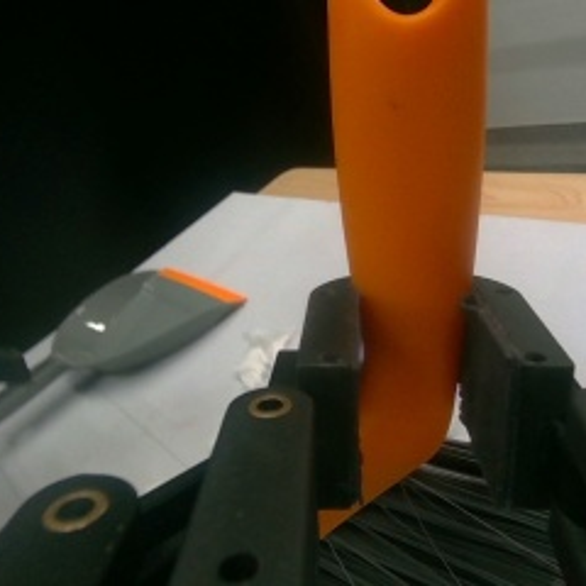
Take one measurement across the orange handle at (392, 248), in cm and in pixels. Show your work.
Real size ≈ 2.2 cm
Edge pixels: (348, 251), (475, 245)
Size in the image = √((475 - 348)² + (251 - 245)²) = 127 px
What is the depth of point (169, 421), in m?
0.406
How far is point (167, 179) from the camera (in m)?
1.058
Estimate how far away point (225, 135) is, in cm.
114.0
